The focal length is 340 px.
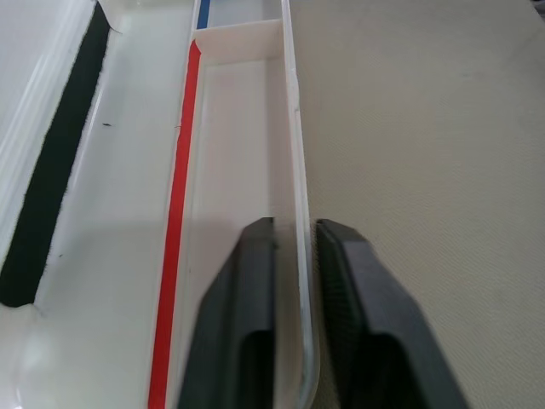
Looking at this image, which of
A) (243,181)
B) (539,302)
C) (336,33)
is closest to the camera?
(539,302)

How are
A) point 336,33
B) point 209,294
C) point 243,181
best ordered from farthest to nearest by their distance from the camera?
point 336,33, point 243,181, point 209,294

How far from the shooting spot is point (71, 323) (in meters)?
0.100

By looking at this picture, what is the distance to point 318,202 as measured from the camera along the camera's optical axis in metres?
0.111

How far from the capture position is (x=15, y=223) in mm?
98

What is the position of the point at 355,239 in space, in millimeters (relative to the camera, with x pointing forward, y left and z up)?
(91, -23, -9)

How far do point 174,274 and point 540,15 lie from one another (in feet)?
0.619

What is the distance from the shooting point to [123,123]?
0.458ft

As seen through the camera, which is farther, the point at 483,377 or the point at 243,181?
the point at 243,181

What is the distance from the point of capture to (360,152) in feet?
0.399

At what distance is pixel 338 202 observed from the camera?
0.366 feet

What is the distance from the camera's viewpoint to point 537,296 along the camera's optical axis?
9.4cm

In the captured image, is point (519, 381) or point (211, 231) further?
point (211, 231)

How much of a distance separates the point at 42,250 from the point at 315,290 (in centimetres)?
9.0

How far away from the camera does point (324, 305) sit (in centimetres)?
9.2

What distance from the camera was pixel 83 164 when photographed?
0.129 m

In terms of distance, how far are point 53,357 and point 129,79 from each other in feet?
0.374

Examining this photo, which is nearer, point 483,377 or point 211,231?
point 483,377

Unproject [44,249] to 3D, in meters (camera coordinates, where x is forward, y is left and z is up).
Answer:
(0.111, 0.075, -0.014)

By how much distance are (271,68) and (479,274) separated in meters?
0.116

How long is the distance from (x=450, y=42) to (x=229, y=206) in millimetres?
123

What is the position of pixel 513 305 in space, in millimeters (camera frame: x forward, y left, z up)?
(94, -69, -28)

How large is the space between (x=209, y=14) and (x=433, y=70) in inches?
4.03
